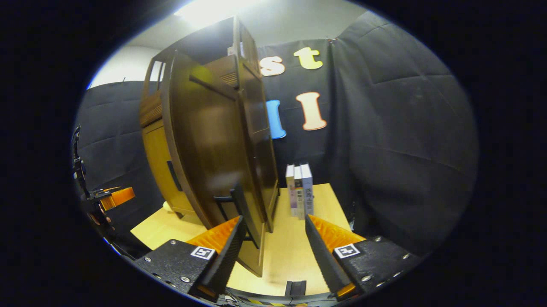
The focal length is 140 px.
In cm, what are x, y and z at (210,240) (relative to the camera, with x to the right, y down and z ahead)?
(-5.2, 7.6, 8.2)

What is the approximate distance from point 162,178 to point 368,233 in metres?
1.18

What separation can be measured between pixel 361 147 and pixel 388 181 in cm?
29.2

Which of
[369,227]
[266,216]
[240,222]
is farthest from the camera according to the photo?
[369,227]

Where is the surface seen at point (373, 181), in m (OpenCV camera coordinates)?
(0.533, 0.152, 0.585)

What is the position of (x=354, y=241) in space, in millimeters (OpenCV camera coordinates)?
(59, 71, 69)

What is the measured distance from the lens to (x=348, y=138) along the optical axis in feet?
2.71

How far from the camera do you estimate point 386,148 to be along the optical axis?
49.4 centimetres

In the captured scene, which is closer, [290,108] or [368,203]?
[368,203]

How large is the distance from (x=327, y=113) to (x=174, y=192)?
103.2cm

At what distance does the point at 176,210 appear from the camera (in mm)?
475

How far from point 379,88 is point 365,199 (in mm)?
709

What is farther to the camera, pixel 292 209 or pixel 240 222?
pixel 292 209

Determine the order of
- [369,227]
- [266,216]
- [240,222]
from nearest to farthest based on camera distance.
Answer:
[240,222] → [266,216] → [369,227]

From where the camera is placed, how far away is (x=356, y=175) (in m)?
0.75

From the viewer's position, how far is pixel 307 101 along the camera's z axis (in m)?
0.86

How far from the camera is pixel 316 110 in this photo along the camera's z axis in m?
0.87

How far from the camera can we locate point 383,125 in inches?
19.54

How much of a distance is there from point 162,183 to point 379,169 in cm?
102.3

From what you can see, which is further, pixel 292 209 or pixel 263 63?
pixel 263 63

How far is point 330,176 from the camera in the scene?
974 mm

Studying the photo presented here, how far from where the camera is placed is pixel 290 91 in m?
0.85

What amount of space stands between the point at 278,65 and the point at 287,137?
0.65m
